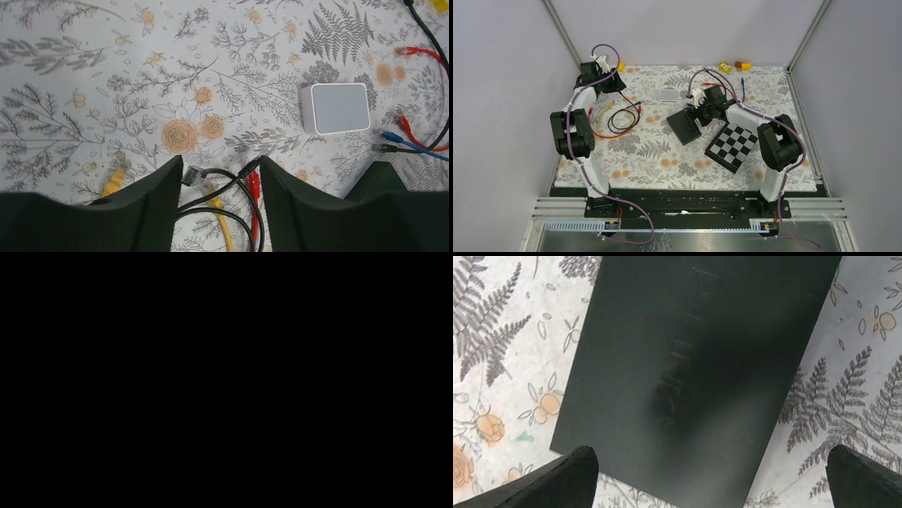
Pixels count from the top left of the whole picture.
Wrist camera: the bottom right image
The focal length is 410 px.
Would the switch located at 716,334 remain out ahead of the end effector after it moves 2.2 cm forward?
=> Yep.
